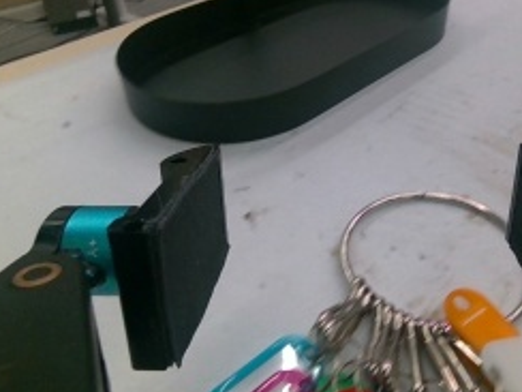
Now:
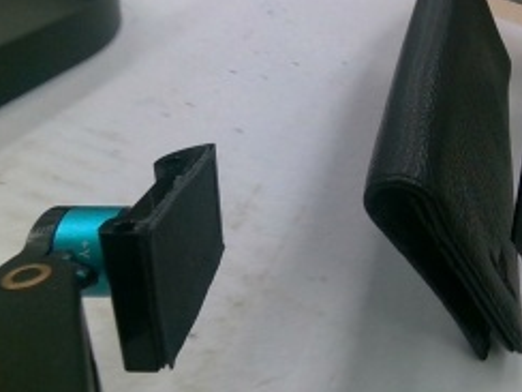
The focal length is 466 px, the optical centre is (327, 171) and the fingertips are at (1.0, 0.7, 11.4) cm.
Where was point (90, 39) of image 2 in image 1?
[430, 38]
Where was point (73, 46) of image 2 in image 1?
[419, 42]
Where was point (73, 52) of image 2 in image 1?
[425, 45]
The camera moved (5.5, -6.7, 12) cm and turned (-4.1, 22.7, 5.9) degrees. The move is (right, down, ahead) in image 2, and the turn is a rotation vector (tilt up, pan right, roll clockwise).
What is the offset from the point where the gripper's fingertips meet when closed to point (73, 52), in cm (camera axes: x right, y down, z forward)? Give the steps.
Match in image 1: (425, 45)
Lens distortion: small
Corrected for the turn = (425, 45) rotated by (4.1, -22.7, -5.9) degrees = (223, 8)
Disparity in x = 223 - 73 = 150 px
Pixels from centre = 223 - 327 = -104 px
Depth = (focal length * move right - pixels from centre * move ahead) / disparity = (466 * 5.5 - (-104) * 12) / 150 = (2563 - (-1248)) / 150 = 3811 / 150 = 25.4 cm
Right of the camera ≈ -14.0 cm
Down from the camera ≈ -6.5 cm
From the fingertips = (right, down, depth) - fingertips = (-14.0, -6.5, 25.4) - (1.0, 0.7, 11.4) = (-15.0, -7.2, 14.0) cm
If I closed now, would that point be between the fingertips? no
